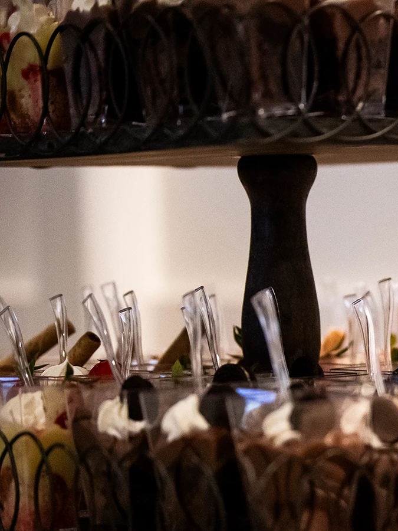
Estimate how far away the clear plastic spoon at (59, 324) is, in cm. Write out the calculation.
Edges: (56, 294), (66, 359)
Actual size parallel to the image plane ≈ 3.8 cm
Size in pixels = √((66 − 56)² + (359 − 294)²) = 66 px
Focal length ≈ 1930 px
Distance from the camera = focal length × actual size ÷ size in pixels = 1930 × 3.8 ÷ 66 = 111.1 cm
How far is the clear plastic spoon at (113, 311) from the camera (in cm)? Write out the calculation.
Edges: (103, 283), (120, 347)
Actual size parallel to the image plane ≈ 3.9 cm
Size in pixels = √((120 − 103)² + (347 − 283)²) = 66 px
Distance from the camera = focal length × actual size ÷ size in pixels = 1930 × 3.9 ÷ 66 = 114.0 cm
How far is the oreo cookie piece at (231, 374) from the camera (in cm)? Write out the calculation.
Edges: (213, 378), (254, 375)
Actual size parallel to the image plane ≈ 2.1 cm
Size in pixels = √((254 − 213)² + (378 − 375)²) = 41 px
Distance from the camera = focal length × actual size ÷ size in pixels = 1930 × 2.1 ÷ 41 = 98.9 cm
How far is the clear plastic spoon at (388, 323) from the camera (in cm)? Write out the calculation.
Edges: (384, 278), (392, 370)
Actual size parallel to the image plane ≈ 5.3 cm
Size in pixels = √((392 − 384)² + (370 − 278)²) = 92 px
Distance from the camera = focal length × actual size ÷ size in pixels = 1930 × 5.3 ÷ 92 = 111.2 cm
